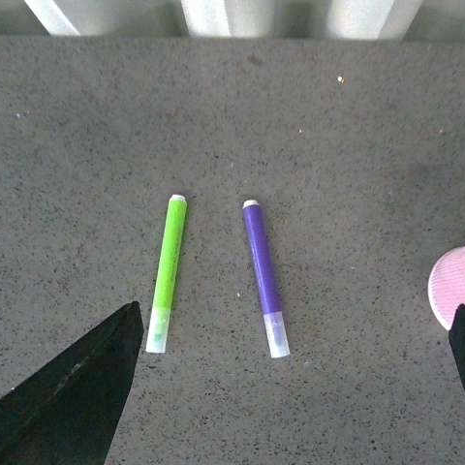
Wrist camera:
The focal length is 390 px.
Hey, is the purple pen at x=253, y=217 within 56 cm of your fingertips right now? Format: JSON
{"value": true}
